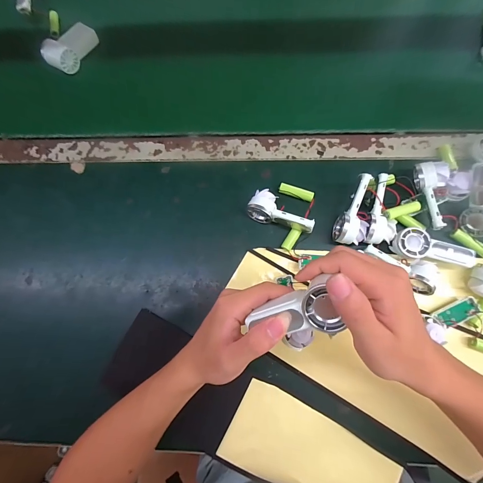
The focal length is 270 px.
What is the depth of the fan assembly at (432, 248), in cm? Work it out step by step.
Endpoints: (391, 242), (476, 259)
Physical span ≈ 11.4 cm
Span in pixels = √((476 - 391)² + (259 - 242)²) = 87 px
Depth = focal length · physical span / span in pixels = 270 · 11.4 / 87 = 35.4 cm
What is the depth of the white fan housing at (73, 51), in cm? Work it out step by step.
Endpoints: (84, 24), (52, 66)
Physical span ≈ 9.4 cm
Span in pixels = √((84 - 52)² + (66 - 24)²) = 53 px
Depth = focal length · physical span / span in pixels = 270 · 9.4 / 53 = 47.9 cm
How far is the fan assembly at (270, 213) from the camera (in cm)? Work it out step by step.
Endpoints: (254, 195), (310, 233)
Physical span ≈ 9.4 cm
Span in pixels = √((310 - 254)² + (233 - 195)²) = 68 px
Depth = focal length · physical span / span in pixels = 270 · 9.4 / 68 = 37.3 cm
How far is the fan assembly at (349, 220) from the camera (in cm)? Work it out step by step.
Endpoints: (361, 173), (347, 245)
Physical span ≈ 9.7 cm
Span in pixels = √((361 - 347)² + (245 - 173)²) = 73 px
Depth = focal length · physical span / span in pixels = 270 · 9.7 / 73 = 35.9 cm
